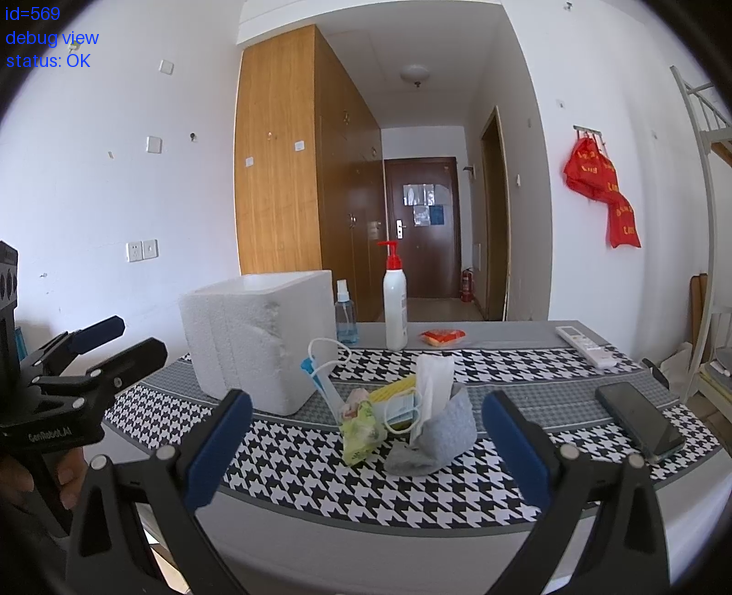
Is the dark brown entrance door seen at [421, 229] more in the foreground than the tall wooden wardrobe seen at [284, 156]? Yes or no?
No.

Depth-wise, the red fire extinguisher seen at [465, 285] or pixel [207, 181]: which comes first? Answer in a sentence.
It's pixel [207, 181].

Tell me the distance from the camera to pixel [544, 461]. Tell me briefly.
Maybe 0.2 ft.

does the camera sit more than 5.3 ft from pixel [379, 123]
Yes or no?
Yes.

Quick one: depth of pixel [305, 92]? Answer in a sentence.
The depth is 4.3 ft.

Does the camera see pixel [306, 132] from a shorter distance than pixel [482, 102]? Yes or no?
Yes.

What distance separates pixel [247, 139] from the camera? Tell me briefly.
Roughly 4.8 ft.

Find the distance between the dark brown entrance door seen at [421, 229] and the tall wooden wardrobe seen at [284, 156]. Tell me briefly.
approx 8.8 ft

